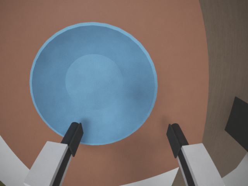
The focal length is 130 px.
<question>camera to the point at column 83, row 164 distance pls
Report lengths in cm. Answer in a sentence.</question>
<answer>The photo places the point at column 83, row 164 at a depth of 21.2 cm.</answer>
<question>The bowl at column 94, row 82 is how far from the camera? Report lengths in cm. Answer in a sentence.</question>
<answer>Seen from the camera, the bowl at column 94, row 82 lies at a depth of 15.1 cm.</answer>
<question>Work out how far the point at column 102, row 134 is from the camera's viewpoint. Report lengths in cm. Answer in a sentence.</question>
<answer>In this image, the depth of the point at column 102, row 134 is roughly 15.2 cm.</answer>
